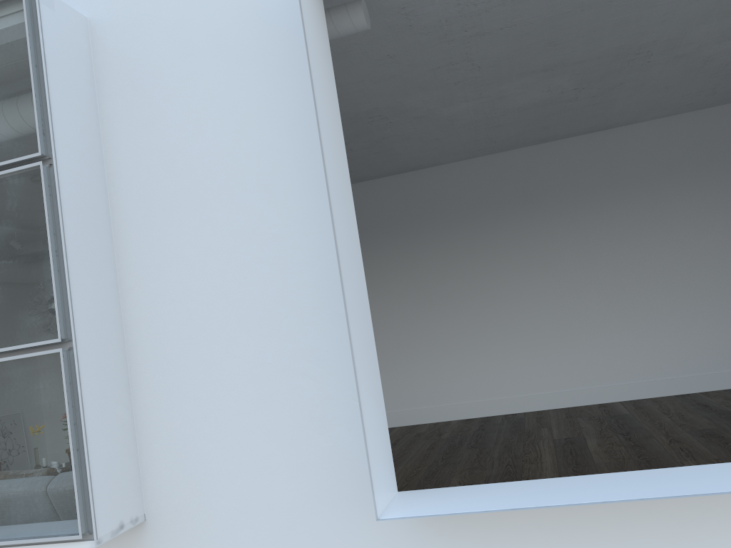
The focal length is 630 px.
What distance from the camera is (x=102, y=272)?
2825 mm

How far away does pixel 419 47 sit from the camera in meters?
4.60

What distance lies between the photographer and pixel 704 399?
677cm

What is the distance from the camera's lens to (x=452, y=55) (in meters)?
4.82

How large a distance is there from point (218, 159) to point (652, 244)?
20.1 ft

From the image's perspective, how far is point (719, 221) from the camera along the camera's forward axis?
287 inches

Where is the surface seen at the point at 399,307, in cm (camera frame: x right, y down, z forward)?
(44, 44, 818)

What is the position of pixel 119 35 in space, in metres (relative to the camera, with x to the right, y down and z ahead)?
(-1.16, -1.13, 2.99)

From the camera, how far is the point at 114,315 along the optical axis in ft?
9.36

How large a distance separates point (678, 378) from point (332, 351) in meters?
6.03

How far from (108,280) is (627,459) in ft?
13.0

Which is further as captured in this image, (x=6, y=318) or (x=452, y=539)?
(x=6, y=318)

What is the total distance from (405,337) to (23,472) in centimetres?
1382

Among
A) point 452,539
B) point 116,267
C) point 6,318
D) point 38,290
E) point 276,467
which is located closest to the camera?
point 452,539

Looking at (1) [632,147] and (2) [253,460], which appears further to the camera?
(1) [632,147]

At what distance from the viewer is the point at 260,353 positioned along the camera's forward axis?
2724 mm

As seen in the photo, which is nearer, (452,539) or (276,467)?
(452,539)

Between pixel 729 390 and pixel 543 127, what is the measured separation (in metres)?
3.60

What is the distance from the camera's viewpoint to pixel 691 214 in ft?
24.1

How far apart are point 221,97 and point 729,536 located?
2655mm

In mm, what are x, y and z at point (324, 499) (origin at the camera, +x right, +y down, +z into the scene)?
(-170, 934, 2618)

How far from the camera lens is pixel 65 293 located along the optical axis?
9378 millimetres

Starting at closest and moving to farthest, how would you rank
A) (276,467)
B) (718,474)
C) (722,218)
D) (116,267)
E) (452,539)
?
(718,474) → (452,539) → (276,467) → (116,267) → (722,218)
